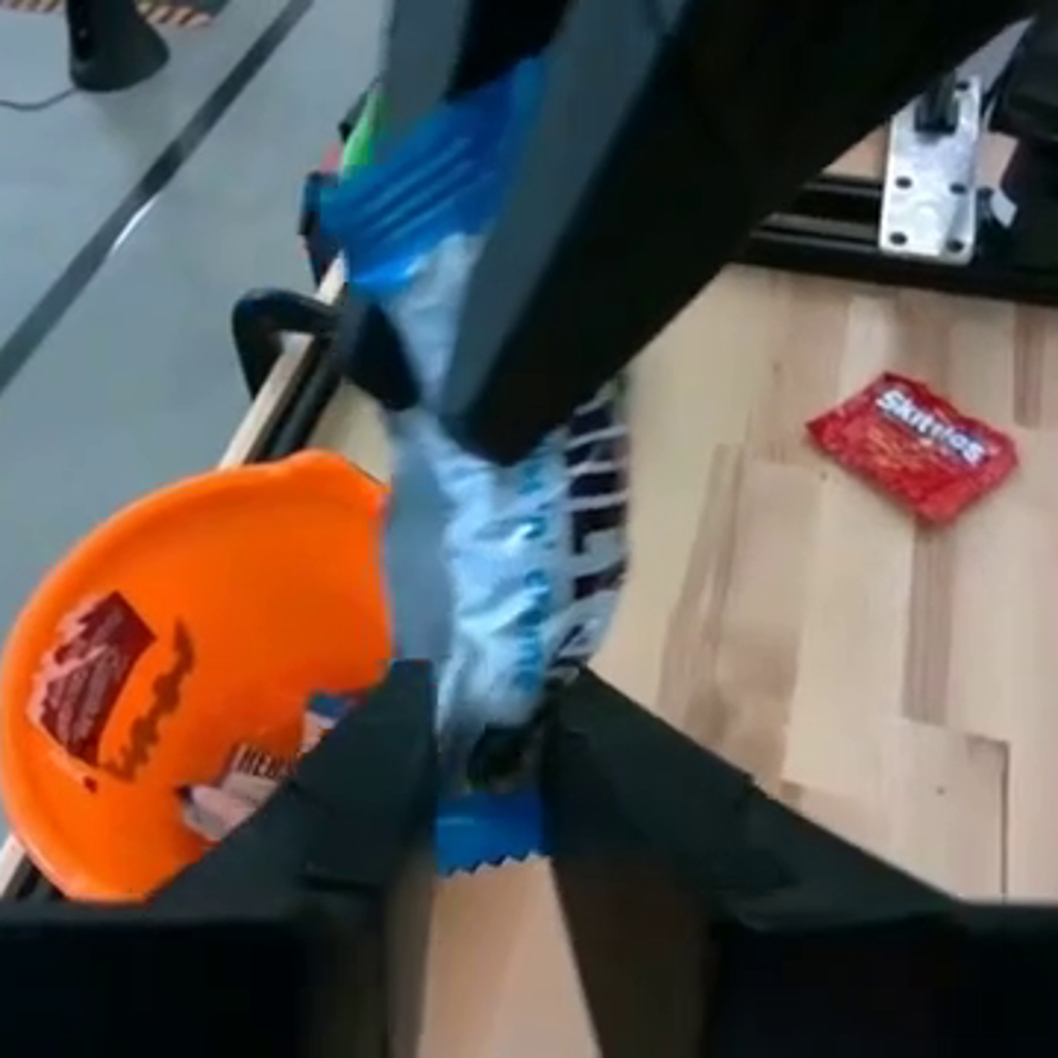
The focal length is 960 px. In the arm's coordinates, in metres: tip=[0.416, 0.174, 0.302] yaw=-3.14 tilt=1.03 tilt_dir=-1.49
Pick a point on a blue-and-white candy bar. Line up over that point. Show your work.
Blue-and-white candy bar: pixel (515, 559)
Where the gripper would land: (487, 704)
Gap right in the image ≈ 0.005 m
Gap up in the image ≈ 0.004 m
Image right, in the arm's axes = (cos(yaw), sin(yaw)) = (cos(-3.14), sin(-3.14)) = (-1.000, -0.002)
Image up, in the arm's axes = (-sin(yaw), cos(yaw)) = (0.002, -1.000)
Move = gap right · image right + gap up · image up = 0.005 · (-1.000, -0.002) + 0.004 · (0.002, -1.000) = (-0.005, -0.004) m
New position = tip + move = (0.416, 0.174) + (-0.005, -0.004) = (0.411, 0.170) m
Length of the move = √((-0.005)² + (-0.004)²) = 0.006 m
Lined up before moving (within 0.02 m)? 0.006 < 0.02, so yes
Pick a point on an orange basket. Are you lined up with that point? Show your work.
Orange basket: pixel (186, 677)
Where the gripper would land: (487, 704)
Gap right in the image ≈ -0.132 m
Gap up in the image ≈ 0.151 m
Image right, in the arm's axes = (cos(yaw), sin(yaw)) = (cos(-3.14), sin(-3.14)) = (-1.000, -0.002)
Image up, in the arm's axes = (-sin(yaw), cos(yaw)) = (0.002, -1.000)
Move = gap right · image right + gap up · image up = -0.132 · (-1.000, -0.002) + 0.151 · (0.002, -1.000) = (0.132, -0.151) m
New position = tip + move = (0.416, 0.174) + (0.132, -0.151) = (0.548, 0.023) m
Length of the move = √(0.132² + (-0.151)²) = 0.201 m
Lined up (within 0.02 m)? 0.201 ≥ 0.02, so no
